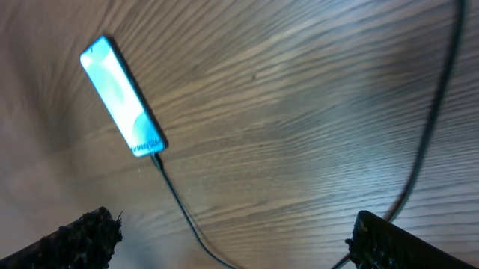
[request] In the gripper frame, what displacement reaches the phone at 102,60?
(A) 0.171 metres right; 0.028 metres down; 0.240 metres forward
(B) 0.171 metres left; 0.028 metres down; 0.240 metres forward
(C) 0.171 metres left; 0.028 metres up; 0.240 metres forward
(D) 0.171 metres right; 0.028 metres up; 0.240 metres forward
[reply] C
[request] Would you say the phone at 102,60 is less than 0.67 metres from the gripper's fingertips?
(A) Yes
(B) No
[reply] A
